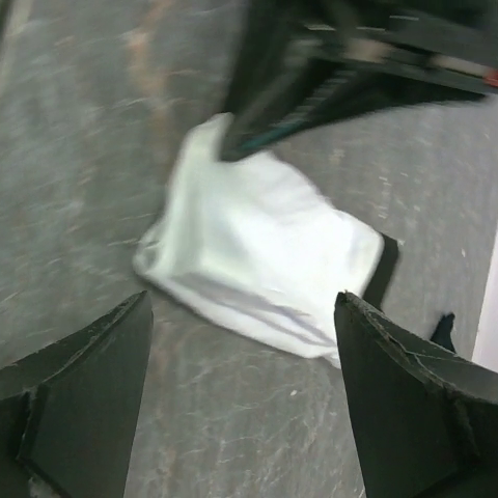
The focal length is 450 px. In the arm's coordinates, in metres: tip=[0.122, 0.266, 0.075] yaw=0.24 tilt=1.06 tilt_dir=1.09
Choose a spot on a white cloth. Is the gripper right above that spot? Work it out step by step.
White cloth: pixel (251, 249)
Where the gripper would land: (124, 272)
Error right in the image ≈ 0.056 m
Error up in the image ≈ 0.005 m
Image right, in the arm's axes = (cos(yaw), sin(yaw)) = (cos(0.24), sin(0.24)) = (0.971, 0.238)
Image up, in the arm's axes = (-sin(yaw), cos(yaw)) = (-0.238, 0.971)
Move = error right * image right + error up * image up = 0.056 * (0.971, 0.238) + 0.005 * (-0.238, 0.971) = (0.053, 0.018) m
New position = tip + move = (0.122, 0.266) + (0.053, 0.018) = (0.175, 0.284) m
Distance to move = sqrt(0.053^2 + 0.018^2) = 0.056 m
Lined up (within 0.02 m)? 0.056 >= 0.02, so no
